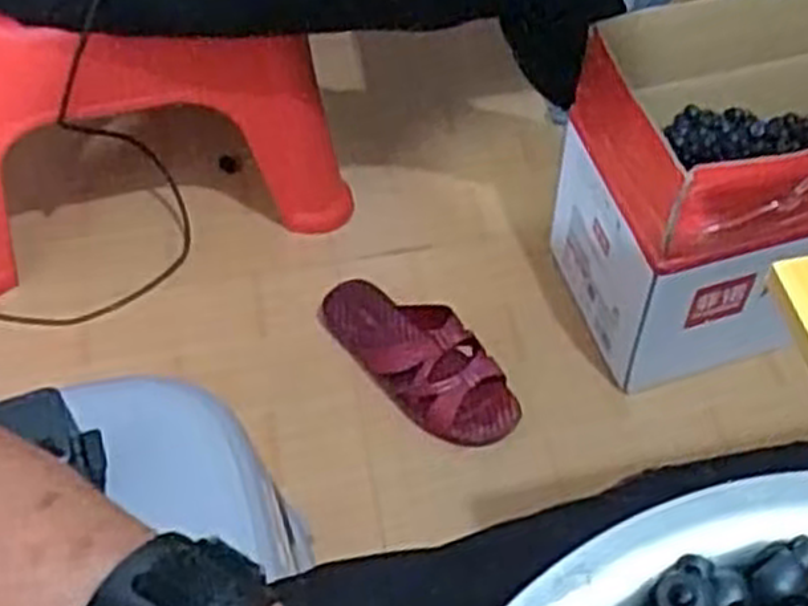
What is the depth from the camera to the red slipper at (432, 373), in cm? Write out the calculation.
Opposite edges: (352, 280), (500, 441)
Real size across the view ≈ 21.7 cm
Apparent size = sqrt((500 - 352)^2 + (441 - 280)^2) = 219 px
Focal length ≈ 1020 px
Distance = focal length * real size / apparent size = 1020 * 21.7 / 219 = 101.1 cm
